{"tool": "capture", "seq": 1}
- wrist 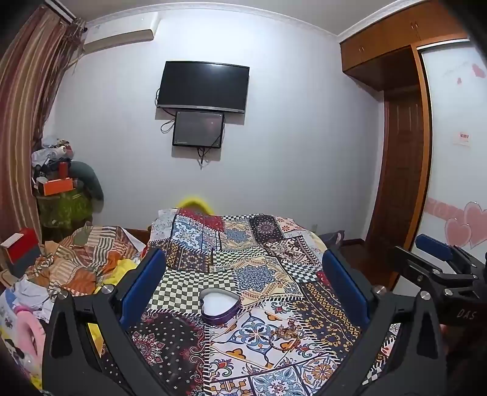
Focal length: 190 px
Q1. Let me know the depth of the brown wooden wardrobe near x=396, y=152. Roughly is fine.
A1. 5ft

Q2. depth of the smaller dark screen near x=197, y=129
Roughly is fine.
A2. 4ft

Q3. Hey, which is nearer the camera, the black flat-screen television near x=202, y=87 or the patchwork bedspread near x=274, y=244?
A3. the patchwork bedspread

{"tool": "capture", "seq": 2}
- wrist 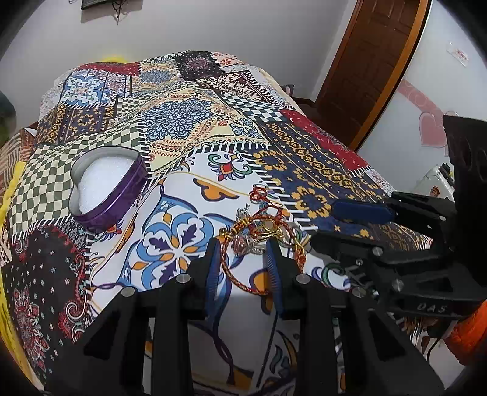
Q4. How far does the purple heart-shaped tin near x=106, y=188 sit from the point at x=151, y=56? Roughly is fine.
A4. 4ft

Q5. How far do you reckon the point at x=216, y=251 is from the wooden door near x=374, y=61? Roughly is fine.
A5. 6ft

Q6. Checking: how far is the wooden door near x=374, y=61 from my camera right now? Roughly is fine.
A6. 3ft

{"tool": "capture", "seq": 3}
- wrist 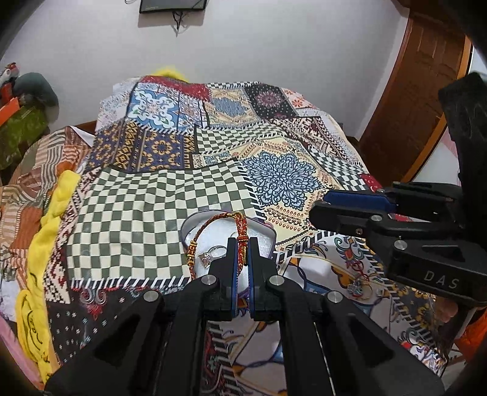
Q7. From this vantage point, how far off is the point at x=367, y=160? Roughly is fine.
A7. 6ft

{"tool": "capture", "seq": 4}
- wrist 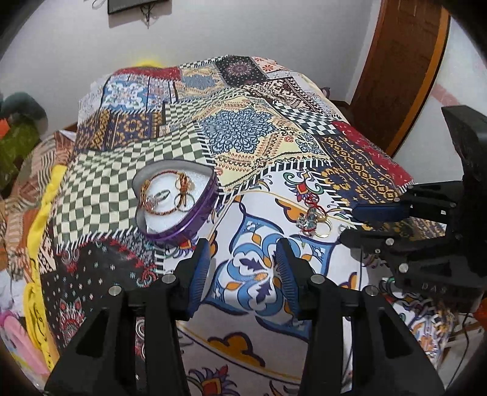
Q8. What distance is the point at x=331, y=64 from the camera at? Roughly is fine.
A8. 4ft

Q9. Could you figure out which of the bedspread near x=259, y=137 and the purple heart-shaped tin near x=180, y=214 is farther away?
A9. the bedspread

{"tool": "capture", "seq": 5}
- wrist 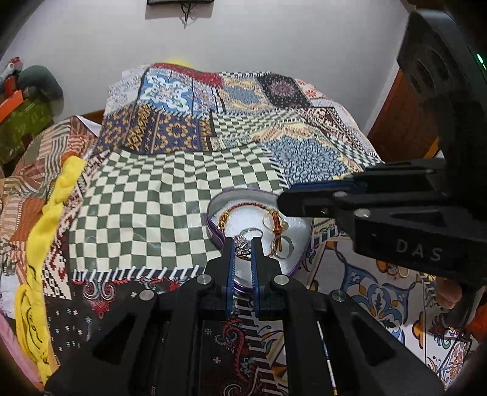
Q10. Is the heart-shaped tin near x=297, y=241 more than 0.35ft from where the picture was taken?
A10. yes

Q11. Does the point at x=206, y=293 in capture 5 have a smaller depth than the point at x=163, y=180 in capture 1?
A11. yes

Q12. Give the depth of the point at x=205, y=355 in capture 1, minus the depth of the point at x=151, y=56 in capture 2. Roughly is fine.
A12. -2ft

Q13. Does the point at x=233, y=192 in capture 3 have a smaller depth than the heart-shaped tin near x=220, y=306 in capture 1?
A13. yes

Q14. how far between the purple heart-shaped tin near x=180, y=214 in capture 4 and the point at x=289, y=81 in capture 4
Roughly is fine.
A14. 2ft

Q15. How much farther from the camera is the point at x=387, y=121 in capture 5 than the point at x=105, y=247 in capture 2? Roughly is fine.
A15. 4ft

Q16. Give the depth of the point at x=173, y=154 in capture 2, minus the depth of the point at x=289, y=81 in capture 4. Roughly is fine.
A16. -1ft

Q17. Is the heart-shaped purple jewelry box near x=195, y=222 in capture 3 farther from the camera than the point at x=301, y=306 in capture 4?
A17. yes

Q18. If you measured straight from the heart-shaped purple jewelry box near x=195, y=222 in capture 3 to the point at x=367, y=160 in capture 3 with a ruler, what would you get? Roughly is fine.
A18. 7ft

